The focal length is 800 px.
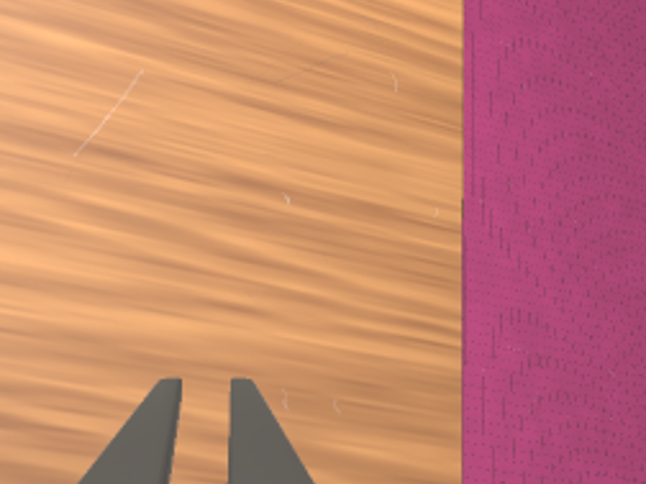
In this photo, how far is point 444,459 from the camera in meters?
0.308

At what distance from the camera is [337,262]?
1.034 feet

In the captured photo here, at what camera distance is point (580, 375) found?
5.104 feet

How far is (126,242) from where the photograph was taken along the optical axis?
28.2 centimetres

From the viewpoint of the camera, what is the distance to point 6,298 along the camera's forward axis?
25.8 cm

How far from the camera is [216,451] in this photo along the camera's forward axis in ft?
0.895

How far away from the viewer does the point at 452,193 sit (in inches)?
13.73

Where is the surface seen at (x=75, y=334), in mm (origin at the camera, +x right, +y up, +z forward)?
(-84, -31, 264)

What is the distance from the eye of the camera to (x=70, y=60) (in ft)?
0.964

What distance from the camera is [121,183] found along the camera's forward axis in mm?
288

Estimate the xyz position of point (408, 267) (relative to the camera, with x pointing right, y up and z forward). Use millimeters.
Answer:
(34, -10, 328)
